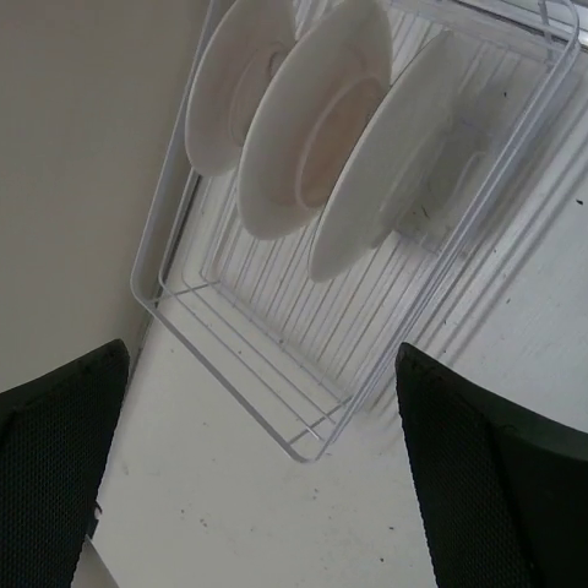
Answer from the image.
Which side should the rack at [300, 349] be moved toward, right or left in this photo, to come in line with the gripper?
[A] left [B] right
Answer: A
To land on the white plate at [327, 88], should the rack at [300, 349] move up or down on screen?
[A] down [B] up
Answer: B
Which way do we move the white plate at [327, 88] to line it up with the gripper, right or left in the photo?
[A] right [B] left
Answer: B
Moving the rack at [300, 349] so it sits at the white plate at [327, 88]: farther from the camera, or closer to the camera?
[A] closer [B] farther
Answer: A
